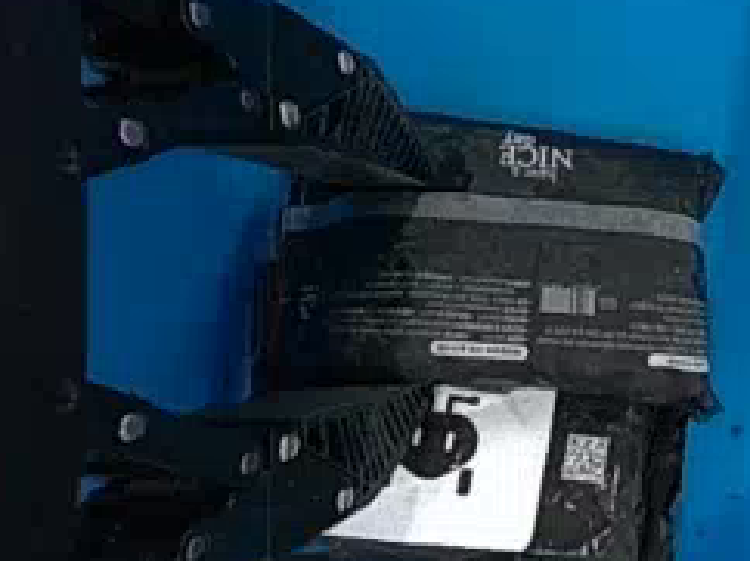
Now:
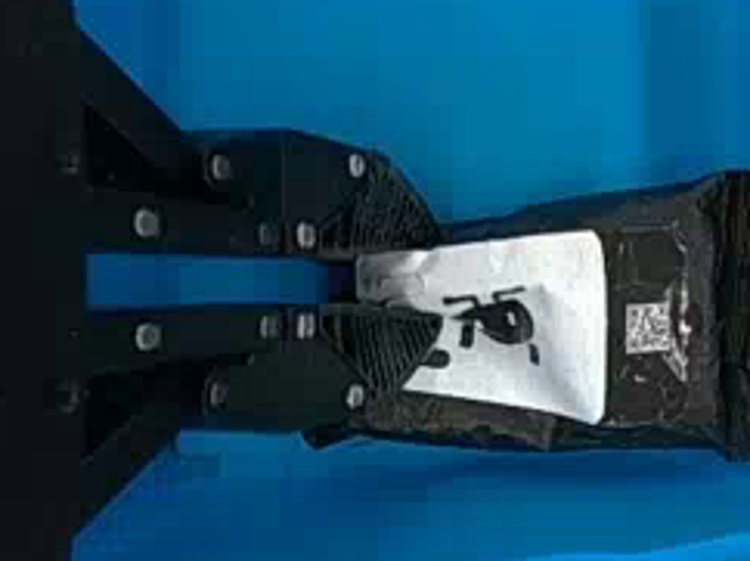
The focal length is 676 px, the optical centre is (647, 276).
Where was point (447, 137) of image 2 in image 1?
hidden
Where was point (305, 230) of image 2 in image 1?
moved
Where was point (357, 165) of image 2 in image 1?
moved
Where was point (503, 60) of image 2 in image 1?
hidden
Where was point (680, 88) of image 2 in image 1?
out of view
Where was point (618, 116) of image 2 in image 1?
hidden
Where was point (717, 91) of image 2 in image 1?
out of view
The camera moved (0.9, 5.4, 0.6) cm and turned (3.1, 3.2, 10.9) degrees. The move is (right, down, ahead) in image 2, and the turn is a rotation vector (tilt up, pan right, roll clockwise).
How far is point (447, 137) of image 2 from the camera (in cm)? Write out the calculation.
In image 1: hidden, so can't triangulate
Depth: about 21.6 cm
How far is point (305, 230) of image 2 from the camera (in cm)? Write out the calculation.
In image 1: it moved, so can't triangulate
Depth: about 14.6 cm
